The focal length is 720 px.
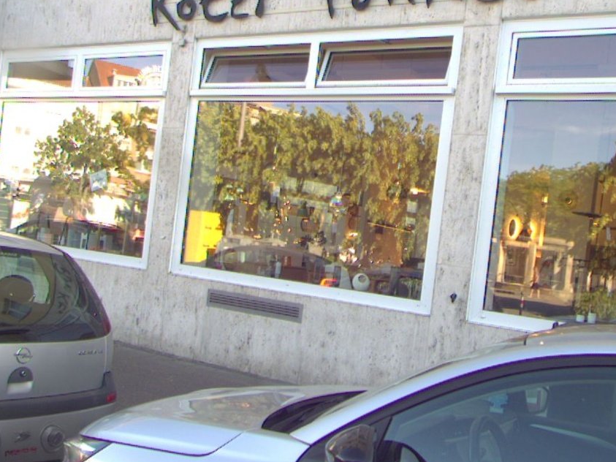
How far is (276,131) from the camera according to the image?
17184 millimetres

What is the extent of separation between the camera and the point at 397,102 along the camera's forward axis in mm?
7052

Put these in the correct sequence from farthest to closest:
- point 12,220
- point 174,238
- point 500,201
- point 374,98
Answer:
point 12,220
point 174,238
point 374,98
point 500,201

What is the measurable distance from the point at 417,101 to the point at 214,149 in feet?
9.41

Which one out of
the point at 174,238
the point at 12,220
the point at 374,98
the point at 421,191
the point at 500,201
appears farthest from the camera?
the point at 421,191

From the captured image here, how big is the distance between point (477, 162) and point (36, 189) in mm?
7238

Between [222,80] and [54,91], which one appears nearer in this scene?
[222,80]

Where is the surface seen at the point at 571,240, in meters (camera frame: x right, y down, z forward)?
(4.14, 0.15, 11.13)

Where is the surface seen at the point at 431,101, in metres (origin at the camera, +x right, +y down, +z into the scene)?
(1.16, -1.16, 6.74)

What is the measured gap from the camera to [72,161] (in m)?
11.5

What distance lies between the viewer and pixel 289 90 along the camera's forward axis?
7.59 meters

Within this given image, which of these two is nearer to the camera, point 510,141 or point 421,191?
point 510,141

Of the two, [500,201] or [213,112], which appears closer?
[500,201]

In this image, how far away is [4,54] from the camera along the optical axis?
34.0 ft

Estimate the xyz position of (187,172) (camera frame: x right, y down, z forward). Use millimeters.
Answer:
(-1372, -636, 8361)

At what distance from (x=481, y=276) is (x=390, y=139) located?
21.0 feet

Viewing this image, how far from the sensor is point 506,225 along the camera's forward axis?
22.7 feet

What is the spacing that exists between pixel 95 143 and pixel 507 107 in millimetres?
7578

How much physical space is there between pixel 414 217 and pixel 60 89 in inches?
713

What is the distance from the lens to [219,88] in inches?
322

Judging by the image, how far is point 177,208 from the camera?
27.1 feet

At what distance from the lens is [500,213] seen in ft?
21.2

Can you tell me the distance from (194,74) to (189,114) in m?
0.43
